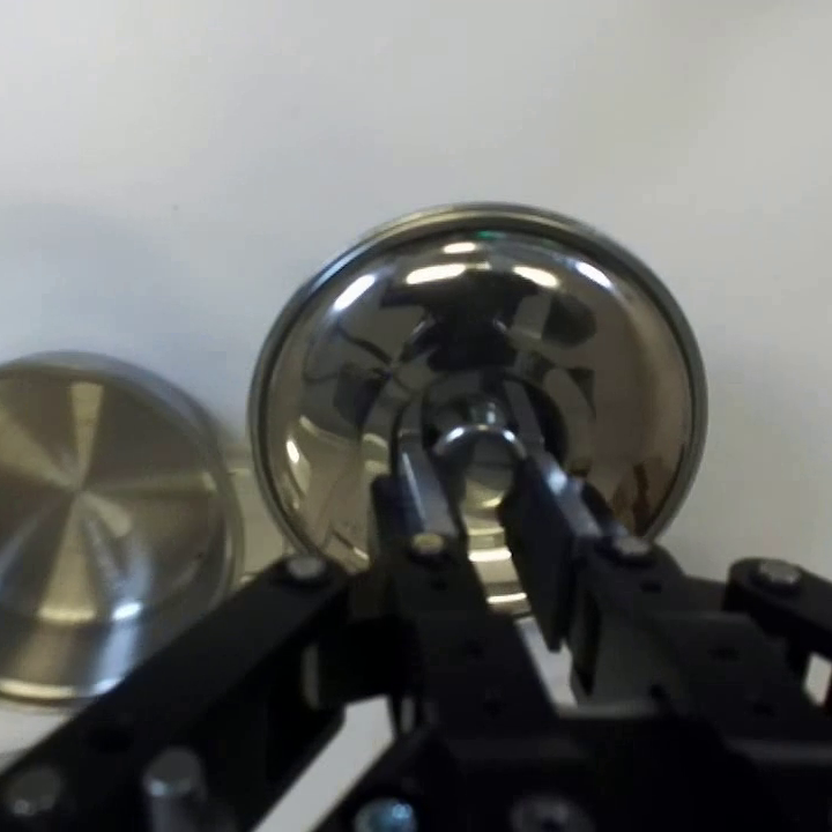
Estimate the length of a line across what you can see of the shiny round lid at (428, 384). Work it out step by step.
True size ~ 9.6 cm
Edge pixels: (249, 404), (698, 354)
Size in the image = sqrt((698 - 249)**2 + (404 - 354)**2) = 452 px
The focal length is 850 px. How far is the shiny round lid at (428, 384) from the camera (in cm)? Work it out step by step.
Distance from the camera = focal length * true size / size in the image = 850 * 9.6 / 452 = 18.1 cm
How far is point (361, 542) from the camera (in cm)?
19.4
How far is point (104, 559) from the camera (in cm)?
25.3
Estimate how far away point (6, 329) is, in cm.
24.6
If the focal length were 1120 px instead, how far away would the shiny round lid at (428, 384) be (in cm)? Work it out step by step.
Distance from the camera = focal length * true size / size in the image = 1120 * 9.6 / 452 = 23.8 cm
